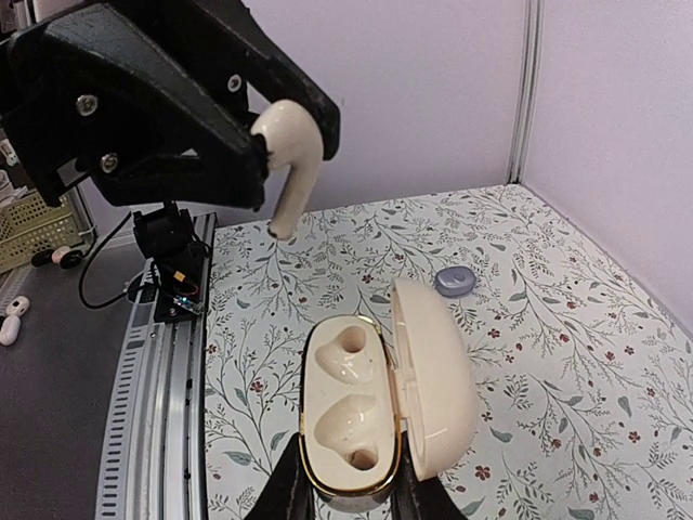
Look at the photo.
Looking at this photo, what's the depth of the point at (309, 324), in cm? approx. 49.4 centimeters
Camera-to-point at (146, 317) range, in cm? approx. 50.6 centimeters
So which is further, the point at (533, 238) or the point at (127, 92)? the point at (533, 238)
